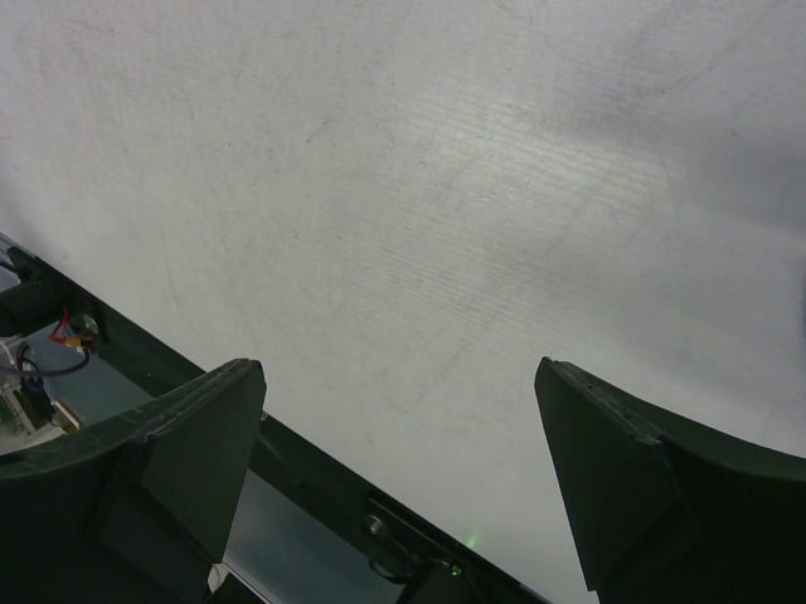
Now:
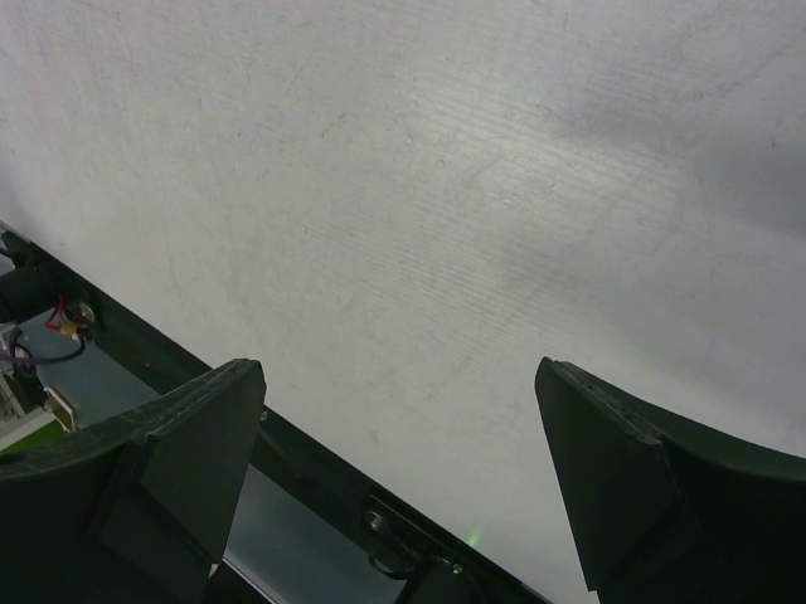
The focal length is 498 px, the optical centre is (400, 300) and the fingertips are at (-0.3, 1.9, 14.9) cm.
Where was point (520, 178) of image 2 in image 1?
[497, 176]
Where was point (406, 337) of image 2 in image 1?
[396, 338]
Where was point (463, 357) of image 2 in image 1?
[452, 356]
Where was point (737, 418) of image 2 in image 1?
[719, 405]
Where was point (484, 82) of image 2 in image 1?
[458, 84]
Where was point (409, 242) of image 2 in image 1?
[395, 243]
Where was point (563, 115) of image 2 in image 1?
[534, 113]
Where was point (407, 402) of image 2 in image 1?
[400, 403]
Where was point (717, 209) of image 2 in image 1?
[684, 200]
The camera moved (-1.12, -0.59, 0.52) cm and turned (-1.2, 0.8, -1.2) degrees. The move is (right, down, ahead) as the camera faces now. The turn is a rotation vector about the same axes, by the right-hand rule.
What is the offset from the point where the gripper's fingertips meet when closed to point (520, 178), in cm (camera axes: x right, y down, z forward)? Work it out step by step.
In image 1: (497, 176)
Lens distortion: small
With the camera's turn undone = (497, 176) rotated by (1.2, -0.8, 1.2) degrees = (493, 167)
Parallax in x = 493 - 520 = -27 px
Pixels from centre = 493 - 400 = 93 px
Depth = (focal length × move right - pixels from centre × move ahead) / parallax = (498 × (-1.12) - 93 × 0.52) / (-27) = (-557.76 - 48.36) / (-27) = -606.12 / (-27) = 22.4 cm
Right of the camera = (x - centre x) × depth / focal length = (520 - 400) × 22.4 / 498 = 5.4 cm
Down from the camera = (y - centre y) × depth / focal length = (178 - 300) × 22.4 / 498 = -5.5 cm
Offset = (right, down, depth) - fingertips = (5.4, -5.5, 22.4) - (-0.3, 1.9, 14.9) = (5.7, -7.4, 7.5) cm
Between the fingers? no
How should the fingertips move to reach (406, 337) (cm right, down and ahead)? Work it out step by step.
In image 1: (396, 338)
Lens distortion: small
With the camera's turn undone = (396, 338) rotated by (1.2, -0.8, 1.2) degrees = (388, 327)
Parallax in x = 388 - 406 = -18 px
Pixels from centre = 388 - 400 = -12 px
Depth = (focal length × move right - pixels from centre × move ahead) / parallax = (498 × (-1.12) - (-12) × 0.52) / (-18) = (-557.76 - (-6.24)) / (-18) = -551.52 / (-18) = 30.6 cm
Right of the camera = (x - centre x) × depth / focal length = (406 - 400) × 30.6 / 498 = 0.4 cm
Down from the camera = (y - centre y) × depth / focal length = (337 - 300) × 30.6 / 498 = 2.3 cm
Offset = (right, down, depth) - fingertips = (0.4, 2.3, 30.6) - (-0.3, 1.9, 14.9) = (0.7, 0.4, 15.7) cm
Between the fingers? no
